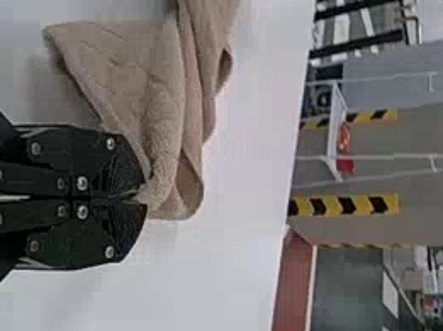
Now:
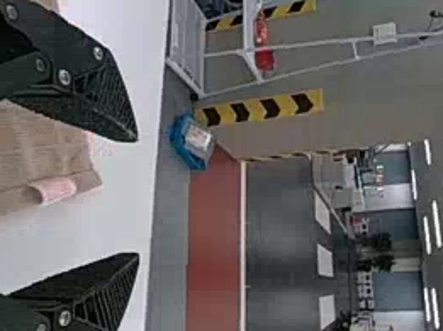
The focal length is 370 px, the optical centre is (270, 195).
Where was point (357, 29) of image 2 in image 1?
[435, 143]
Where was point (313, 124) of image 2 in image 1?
[387, 223]
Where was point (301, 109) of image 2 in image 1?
[376, 210]
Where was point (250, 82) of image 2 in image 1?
[329, 180]
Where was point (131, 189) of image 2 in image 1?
out of view
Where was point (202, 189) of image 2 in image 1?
hidden
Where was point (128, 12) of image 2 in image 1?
[261, 230]
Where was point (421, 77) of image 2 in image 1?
out of view
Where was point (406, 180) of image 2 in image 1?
out of view
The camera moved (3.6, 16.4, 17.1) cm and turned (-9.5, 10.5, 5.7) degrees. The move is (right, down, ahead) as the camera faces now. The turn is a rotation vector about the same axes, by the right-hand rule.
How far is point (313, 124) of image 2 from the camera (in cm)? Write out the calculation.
Same point in image 1: (387, 223)
Lens distortion: small
Corrected for the turn = (387, 223) rotated by (9.5, -10.5, -5.7) degrees = (315, 153)
Parallax in y = 153 − 124 = 29 px
Pixels from centre = 153 − 195 = -42 px
Depth = (focal length × move down − pixels from centre × move ahead) ÷ parallax = (370 × 16.4 − (-42) × 17.1) ÷ 29 = (6068 − (-718.2)) ÷ 29 = 6786.2 ÷ 29 = 234.0 cm
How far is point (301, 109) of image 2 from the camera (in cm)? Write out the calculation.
Same point in image 1: (376, 210)
Lens distortion: small
Corrected for the turn = (376, 210) rotated by (9.5, -10.5, -5.7) degrees = (304, 142)
Parallax in y = 142 − 109 = 33 px
Pixels from centre = 142 − 195 = -53 px
Depth = (focal length × move down − pixels from centre × move ahead) ÷ parallax = (370 × 16.4 − (-53) × 17.1) ÷ 33 = (6068 − (-906.3)) ÷ 33 = 6974.3 ÷ 33 = 211.3 cm
